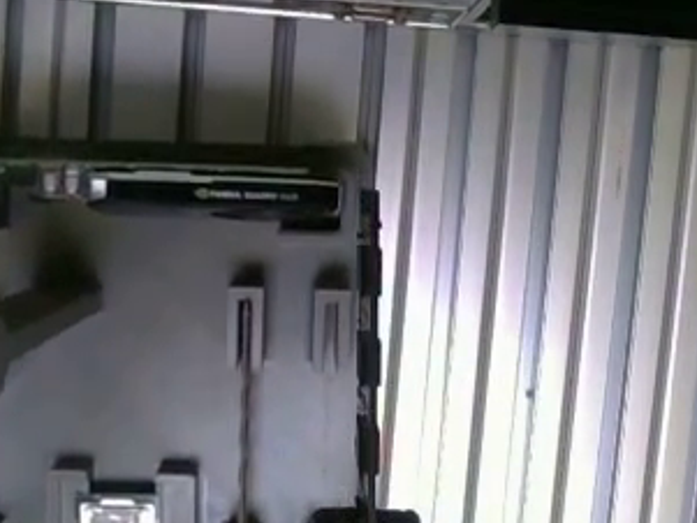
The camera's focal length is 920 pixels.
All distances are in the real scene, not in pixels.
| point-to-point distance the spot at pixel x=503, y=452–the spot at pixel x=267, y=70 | 19.8 centimetres |
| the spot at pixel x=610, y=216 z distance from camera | 40.5 centimetres |
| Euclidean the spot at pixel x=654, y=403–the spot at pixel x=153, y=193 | 24.3 centimetres |
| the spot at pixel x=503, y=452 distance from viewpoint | 41.3 centimetres |
